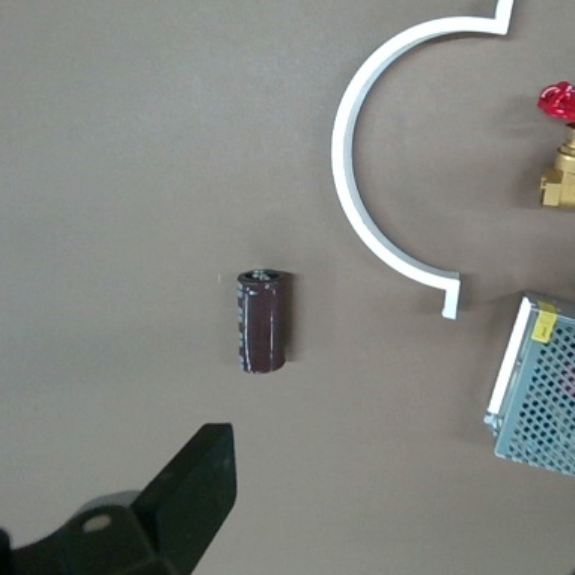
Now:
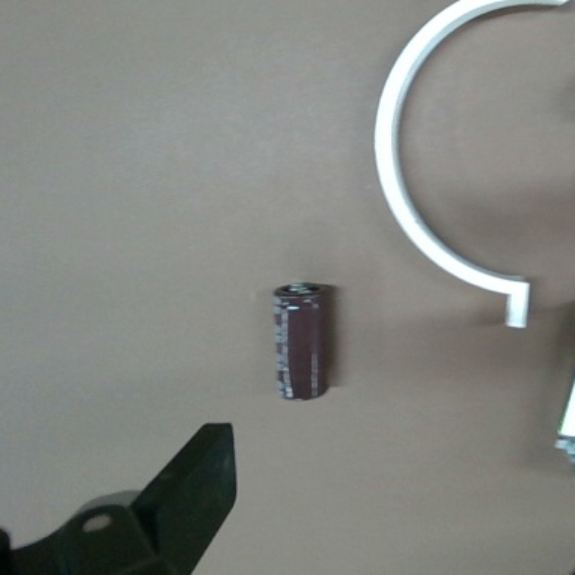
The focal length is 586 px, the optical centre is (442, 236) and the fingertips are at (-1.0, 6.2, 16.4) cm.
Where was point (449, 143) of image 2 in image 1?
[398, 152]
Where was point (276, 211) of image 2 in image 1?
[241, 204]
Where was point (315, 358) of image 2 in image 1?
[272, 338]
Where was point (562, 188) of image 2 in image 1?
[496, 197]
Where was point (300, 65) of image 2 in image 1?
[267, 75]
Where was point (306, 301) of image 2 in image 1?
[265, 287]
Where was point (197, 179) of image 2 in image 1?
[171, 173]
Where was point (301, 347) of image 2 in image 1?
[260, 327]
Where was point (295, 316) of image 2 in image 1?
[255, 301]
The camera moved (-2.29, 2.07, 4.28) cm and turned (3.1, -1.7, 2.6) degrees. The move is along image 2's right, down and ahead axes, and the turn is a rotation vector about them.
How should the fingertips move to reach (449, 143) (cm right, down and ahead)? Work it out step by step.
In image 1: (398, 152)
Lens distortion: small
Corrected for the turn = (398, 152) rotated by (-3.1, 1.7, -2.6) degrees = (413, 186)
Parallax in y = 186 - 143 = 43 px
Pixels from centre = 186 - 236 = -50 px
Depth = (focal length * move down - pixels from centre * move ahead) / parallax = (586 * 2.07 - (-50) * 4.28) / 43 = (1213.02 - (-214)) / 43 = 1427.02 / 43 = 33.2 cm
Right of the camera = (x - centre x) * depth / focal length = (449 - 442) * 33.2 / 586 = 0.4 cm
Down from the camera = (y - centre y) * depth / focal length = (143 - 236) * 33.2 / 586 = -5.3 cm
From the fingertips = (right, down, depth) - fingertips = (0.4, -5.3, 33.2) - (-1.0, 6.2, 16.4) = (1.4, -11.5, 16.8) cm
Between the fingers? no
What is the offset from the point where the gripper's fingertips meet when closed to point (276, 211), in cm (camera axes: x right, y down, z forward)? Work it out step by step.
In image 1: (241, 204)
Lens distortion: small
Corrected for the turn = (241, 204) rotated by (-3.1, 1.7, -2.6) degrees = (260, 245)
Parallax in y = 245 - 211 = 34 px
Pixels from centre = 245 - 236 = 9 px
Depth = (focal length * move down - pixels from centre * move ahead) / parallax = (586 * 2.07 - 9 * 4.28) / 34 = (1213.02 - 38.52) / 34 = 1174.5 / 34 = 34.5 cm
Right of the camera = (x - centre x) * depth / focal length = (276 - 442) * 34.5 / 586 = -9.8 cm
Down from the camera = (y - centre y) * depth / focal length = (211 - 236) * 34.5 / 586 = -1.5 cm
From the fingertips = (right, down, depth) - fingertips = (-9.8, -1.5, 34.5) - (-1.0, 6.2, 16.4) = (-8.8, -7.7, 18.1) cm
Between the fingers? no
